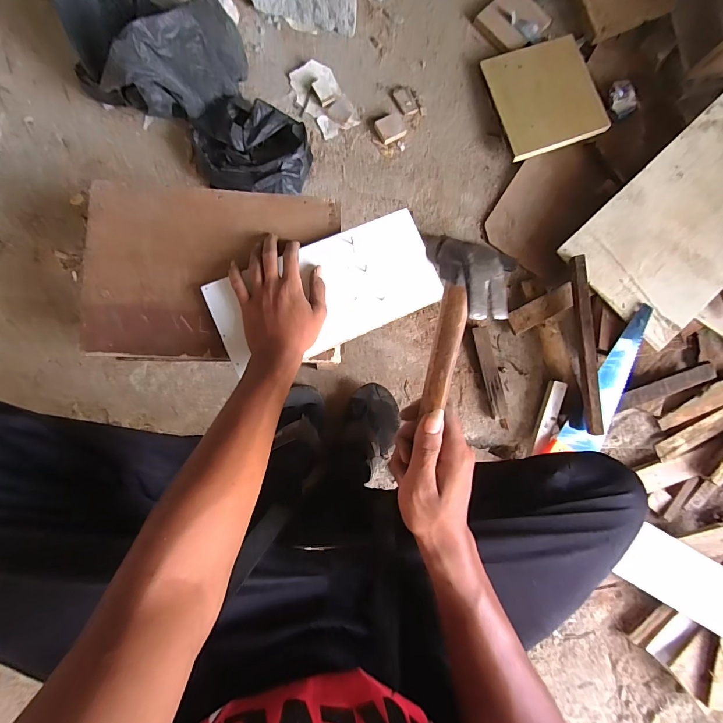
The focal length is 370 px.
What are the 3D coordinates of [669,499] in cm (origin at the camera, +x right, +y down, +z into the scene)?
(64.4, 28.9, 77.7)

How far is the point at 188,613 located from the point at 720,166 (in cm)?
104.7

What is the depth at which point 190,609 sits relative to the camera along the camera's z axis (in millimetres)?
234

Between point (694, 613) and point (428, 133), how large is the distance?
1.092 metres

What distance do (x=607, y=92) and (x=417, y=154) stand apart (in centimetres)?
41.3

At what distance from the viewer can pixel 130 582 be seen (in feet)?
0.744

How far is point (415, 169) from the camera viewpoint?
753 millimetres

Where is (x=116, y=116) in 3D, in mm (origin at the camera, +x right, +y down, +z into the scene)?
(-456, -456, 692)

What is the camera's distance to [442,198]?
757mm

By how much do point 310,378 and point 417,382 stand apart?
0.674 feet

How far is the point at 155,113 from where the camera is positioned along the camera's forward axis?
2.008ft

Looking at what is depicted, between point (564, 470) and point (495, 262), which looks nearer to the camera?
point (495, 262)

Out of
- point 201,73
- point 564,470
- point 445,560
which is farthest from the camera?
point 201,73

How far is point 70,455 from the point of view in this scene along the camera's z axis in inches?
14.11

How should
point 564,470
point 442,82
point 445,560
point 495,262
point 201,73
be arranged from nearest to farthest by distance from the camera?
point 495,262, point 445,560, point 564,470, point 201,73, point 442,82

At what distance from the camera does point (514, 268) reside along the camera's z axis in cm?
75.2

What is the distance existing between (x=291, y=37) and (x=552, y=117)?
546mm

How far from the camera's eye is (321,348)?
1.585 ft

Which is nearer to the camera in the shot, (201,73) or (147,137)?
(201,73)

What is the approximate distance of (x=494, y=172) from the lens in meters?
0.773

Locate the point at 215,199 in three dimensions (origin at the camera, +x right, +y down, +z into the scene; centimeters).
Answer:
(-19.2, -21.3, 48.9)

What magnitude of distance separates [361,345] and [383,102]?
495mm

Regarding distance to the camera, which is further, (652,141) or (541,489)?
(652,141)
